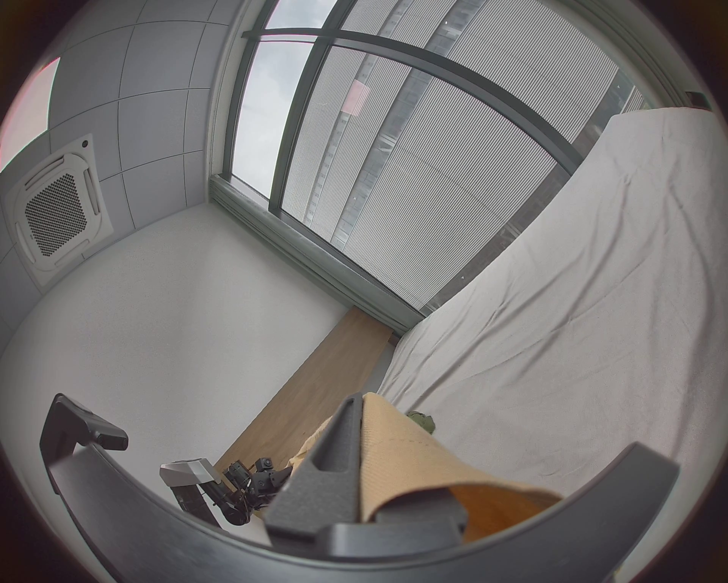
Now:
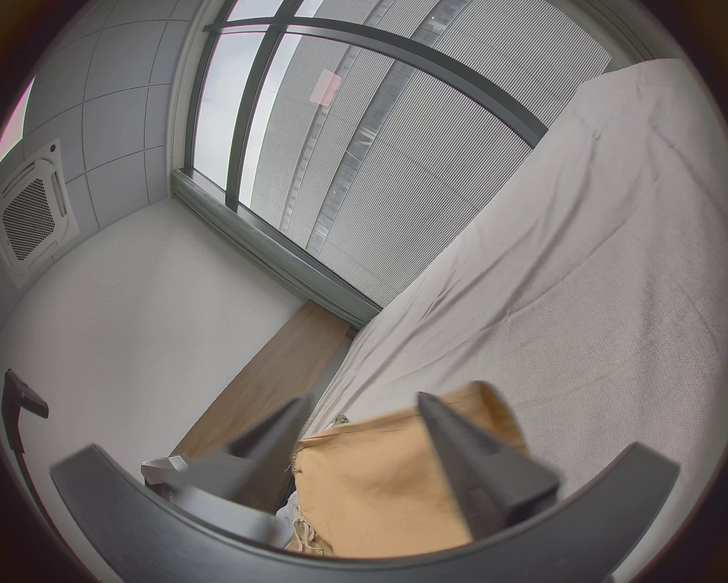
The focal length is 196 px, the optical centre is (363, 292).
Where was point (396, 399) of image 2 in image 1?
[480, 391]
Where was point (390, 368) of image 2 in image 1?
[463, 367]
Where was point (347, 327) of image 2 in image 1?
[390, 333]
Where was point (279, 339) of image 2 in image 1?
[329, 343]
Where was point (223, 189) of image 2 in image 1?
[266, 196]
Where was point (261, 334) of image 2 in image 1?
[310, 339]
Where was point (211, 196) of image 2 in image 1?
[254, 203]
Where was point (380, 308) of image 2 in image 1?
[421, 314]
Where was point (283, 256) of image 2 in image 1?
[331, 263]
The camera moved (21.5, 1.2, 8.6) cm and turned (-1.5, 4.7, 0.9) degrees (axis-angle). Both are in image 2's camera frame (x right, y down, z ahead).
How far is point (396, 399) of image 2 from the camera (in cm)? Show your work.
In image 1: (480, 391)
Lens distortion: too large to triangulate
Estimated depth ≈ 40.5 cm
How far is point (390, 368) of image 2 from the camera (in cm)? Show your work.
In image 1: (463, 367)
Lens distortion: too large to triangulate
Estimated depth ≈ 54.7 cm
